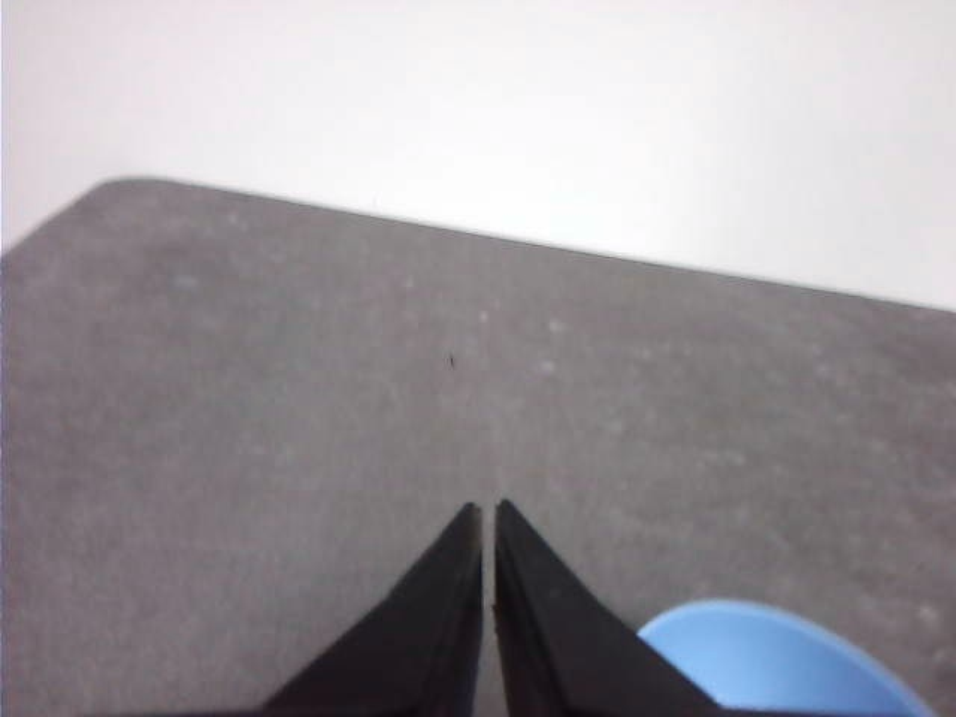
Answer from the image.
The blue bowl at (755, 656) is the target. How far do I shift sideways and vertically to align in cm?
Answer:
11.1 cm to the right, 14.7 cm down
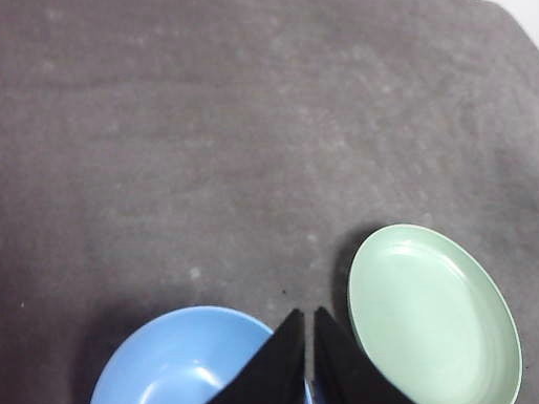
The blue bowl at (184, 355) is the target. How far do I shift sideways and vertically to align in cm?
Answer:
8.9 cm to the left, 14.3 cm down
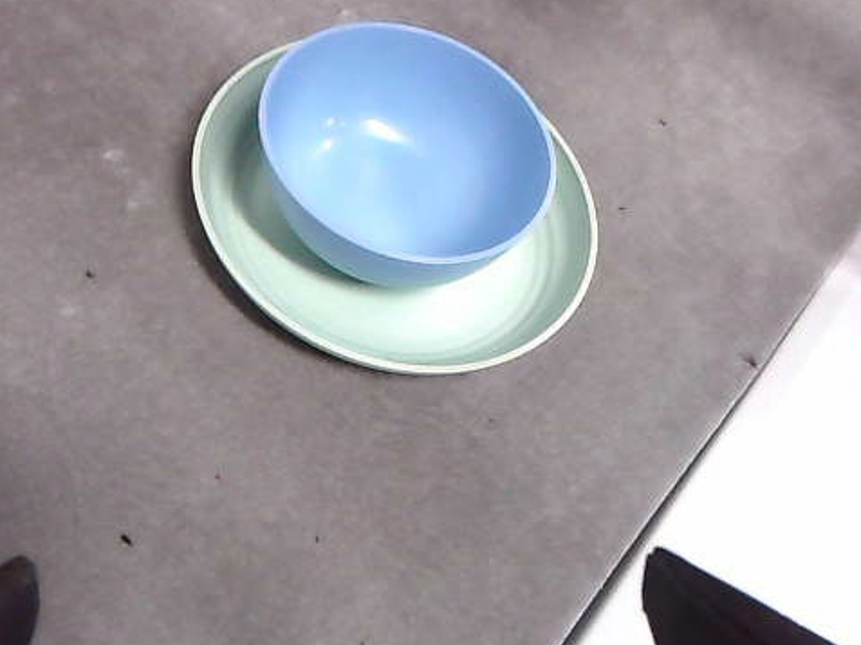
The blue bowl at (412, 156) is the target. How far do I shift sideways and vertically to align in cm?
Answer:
3.4 cm to the right, 3.1 cm up
